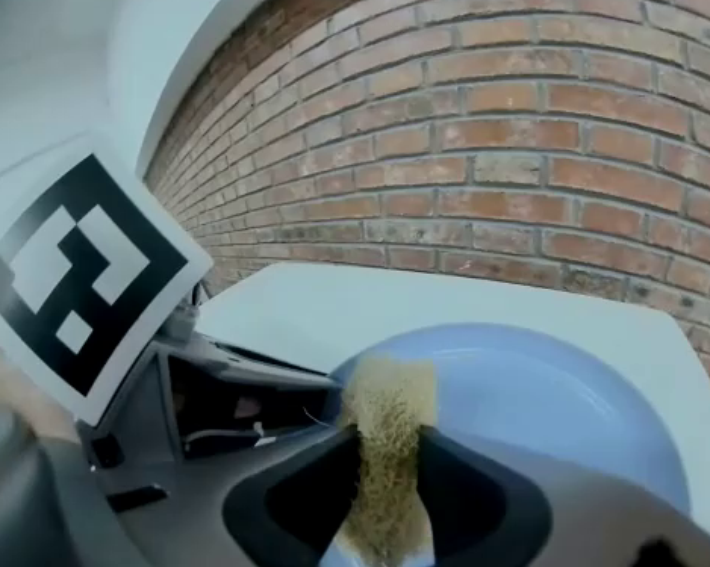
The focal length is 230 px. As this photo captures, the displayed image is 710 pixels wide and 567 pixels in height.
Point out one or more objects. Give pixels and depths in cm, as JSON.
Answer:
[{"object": "yellow sponge", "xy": [389, 398], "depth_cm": 9.6}]

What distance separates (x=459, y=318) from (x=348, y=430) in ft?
0.709

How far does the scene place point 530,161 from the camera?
0.282 metres

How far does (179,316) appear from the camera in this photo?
0.077 metres

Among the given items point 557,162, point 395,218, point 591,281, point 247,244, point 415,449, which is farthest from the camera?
point 247,244

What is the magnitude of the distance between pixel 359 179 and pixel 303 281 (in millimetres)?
252

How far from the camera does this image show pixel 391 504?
0.246 feet

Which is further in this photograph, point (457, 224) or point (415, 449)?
point (457, 224)

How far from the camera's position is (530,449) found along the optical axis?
0.104m

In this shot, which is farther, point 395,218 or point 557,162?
point 395,218

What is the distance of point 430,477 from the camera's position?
69 millimetres

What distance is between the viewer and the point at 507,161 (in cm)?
30.5

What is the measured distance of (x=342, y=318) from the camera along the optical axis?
317 millimetres

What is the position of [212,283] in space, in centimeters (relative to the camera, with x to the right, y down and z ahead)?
(-97.1, -2.0, 148.3)

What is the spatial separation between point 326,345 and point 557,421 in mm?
246

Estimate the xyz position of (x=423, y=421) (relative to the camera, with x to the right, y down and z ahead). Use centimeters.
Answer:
(3.0, 6.3, 9.0)

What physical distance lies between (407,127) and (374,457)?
1.569 feet

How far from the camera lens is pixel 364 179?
485mm
